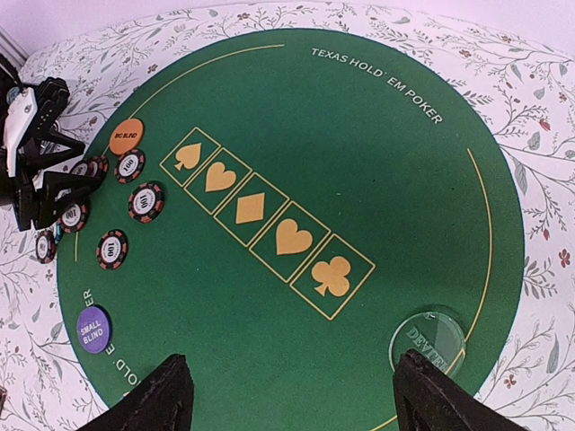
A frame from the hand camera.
To crop away whatever lies beyond the card at (x=290, y=240), on the side opposite the purple button at (x=92, y=328), which edge of the image would you trim, right or left?
Answer:
Right.
After rotating the frame by 180°, which direction from the purple button at (x=92, y=328), right or left, would you look to find the card at (x=290, y=240)?
Answer:
Left.
Taking max over x of the image's centre point and the orange BIG BLIND button at (x=127, y=136), which would be picked, the object or the centre?
Answer:
The centre.
